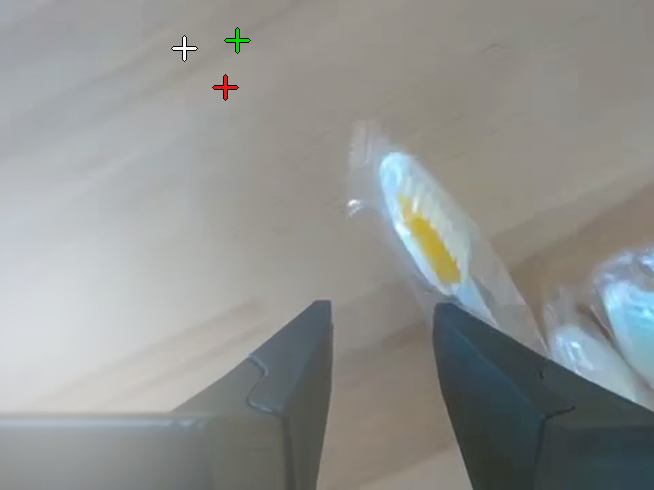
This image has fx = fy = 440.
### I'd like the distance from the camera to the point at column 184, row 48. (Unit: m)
0.093

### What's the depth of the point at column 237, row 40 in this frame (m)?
0.093

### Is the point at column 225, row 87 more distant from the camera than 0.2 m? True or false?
false

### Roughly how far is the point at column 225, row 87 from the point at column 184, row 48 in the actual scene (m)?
0.011

